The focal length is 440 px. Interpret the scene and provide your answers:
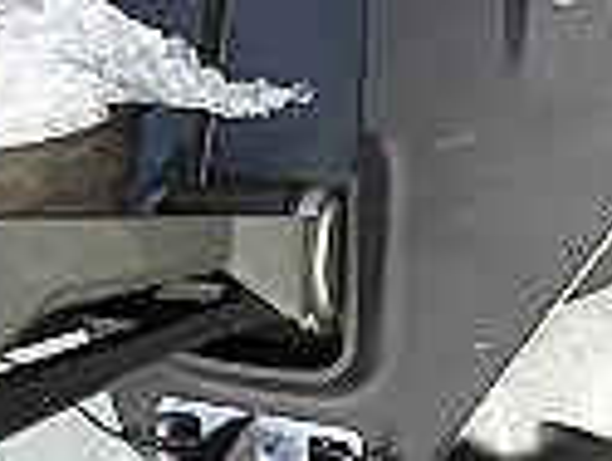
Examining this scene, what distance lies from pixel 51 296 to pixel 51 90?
0.165m

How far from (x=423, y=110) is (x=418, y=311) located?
0.176 metres

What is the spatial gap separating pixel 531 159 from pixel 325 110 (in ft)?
0.628

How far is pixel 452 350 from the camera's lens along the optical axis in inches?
14.20

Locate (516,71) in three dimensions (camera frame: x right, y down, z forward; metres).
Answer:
(0.175, -0.133, 0.357)

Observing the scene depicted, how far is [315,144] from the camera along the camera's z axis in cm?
42.5

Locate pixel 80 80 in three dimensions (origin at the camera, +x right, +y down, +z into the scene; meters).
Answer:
(-0.139, -0.093, 0.285)

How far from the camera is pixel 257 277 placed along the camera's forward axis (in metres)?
0.288

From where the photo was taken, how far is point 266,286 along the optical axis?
29.5 cm

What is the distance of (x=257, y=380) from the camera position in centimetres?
40.5

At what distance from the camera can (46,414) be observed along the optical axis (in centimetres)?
17.0

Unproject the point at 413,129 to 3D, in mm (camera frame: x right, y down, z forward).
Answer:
(95, -88, 382)

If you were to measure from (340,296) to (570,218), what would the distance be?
19.1 centimetres

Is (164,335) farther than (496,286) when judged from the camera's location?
No

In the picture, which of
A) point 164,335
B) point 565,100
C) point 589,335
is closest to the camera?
point 164,335

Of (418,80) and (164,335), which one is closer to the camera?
(164,335)

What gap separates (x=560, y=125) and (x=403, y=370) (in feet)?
0.787

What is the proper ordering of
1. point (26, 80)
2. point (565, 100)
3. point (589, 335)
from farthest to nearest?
point (589, 335)
point (565, 100)
point (26, 80)

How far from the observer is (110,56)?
0.937 feet

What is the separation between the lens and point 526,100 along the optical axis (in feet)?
1.154

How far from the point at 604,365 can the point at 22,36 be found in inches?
28.75

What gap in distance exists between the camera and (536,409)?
0.627m

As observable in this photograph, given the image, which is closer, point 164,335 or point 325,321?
point 164,335
